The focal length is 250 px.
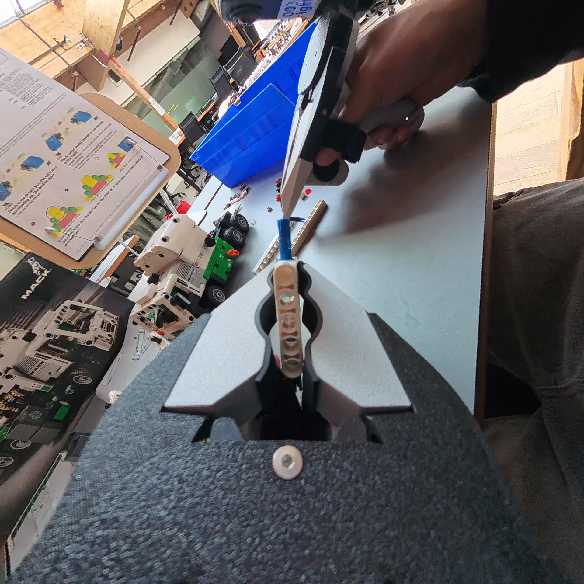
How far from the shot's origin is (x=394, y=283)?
17.1 centimetres

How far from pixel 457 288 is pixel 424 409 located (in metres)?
0.11

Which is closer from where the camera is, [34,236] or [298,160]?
[298,160]

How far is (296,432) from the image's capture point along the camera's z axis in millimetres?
109

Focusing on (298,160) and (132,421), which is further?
(298,160)

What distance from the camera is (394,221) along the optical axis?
20.2cm

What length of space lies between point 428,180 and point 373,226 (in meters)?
0.06

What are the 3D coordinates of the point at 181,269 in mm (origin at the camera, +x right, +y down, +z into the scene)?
(-121, -24, 267)

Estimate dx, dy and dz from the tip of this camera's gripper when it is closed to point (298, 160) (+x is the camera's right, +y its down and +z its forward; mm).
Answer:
(6, -101, 62)

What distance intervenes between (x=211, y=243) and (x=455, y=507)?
296 mm

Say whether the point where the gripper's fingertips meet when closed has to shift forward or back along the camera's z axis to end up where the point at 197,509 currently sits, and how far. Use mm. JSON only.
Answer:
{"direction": "back", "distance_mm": 109}

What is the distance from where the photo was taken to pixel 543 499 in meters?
0.18

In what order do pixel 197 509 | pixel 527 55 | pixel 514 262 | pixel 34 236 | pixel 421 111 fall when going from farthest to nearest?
pixel 34 236 > pixel 514 262 > pixel 421 111 > pixel 527 55 > pixel 197 509

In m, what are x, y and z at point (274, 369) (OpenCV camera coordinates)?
(-0.006, 0.027, 0.084)

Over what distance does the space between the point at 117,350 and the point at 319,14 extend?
54.1 cm

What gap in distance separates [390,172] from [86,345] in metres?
0.53

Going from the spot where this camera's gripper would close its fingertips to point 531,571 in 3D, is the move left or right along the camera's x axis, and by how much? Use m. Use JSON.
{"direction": "right", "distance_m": 0.039}

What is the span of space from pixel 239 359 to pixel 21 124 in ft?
2.41

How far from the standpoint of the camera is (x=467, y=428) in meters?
0.06

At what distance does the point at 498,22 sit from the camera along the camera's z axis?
17.0 centimetres

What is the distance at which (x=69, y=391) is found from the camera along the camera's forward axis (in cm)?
39.6

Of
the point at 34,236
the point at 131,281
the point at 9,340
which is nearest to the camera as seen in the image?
the point at 9,340

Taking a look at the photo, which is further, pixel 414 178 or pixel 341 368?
pixel 414 178

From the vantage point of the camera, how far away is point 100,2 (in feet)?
15.04

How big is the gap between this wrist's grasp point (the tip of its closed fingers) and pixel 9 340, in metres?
0.47

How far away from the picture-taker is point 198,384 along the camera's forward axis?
6.9 centimetres

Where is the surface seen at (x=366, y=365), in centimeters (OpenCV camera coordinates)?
(2.3, 2.3, 7.5)
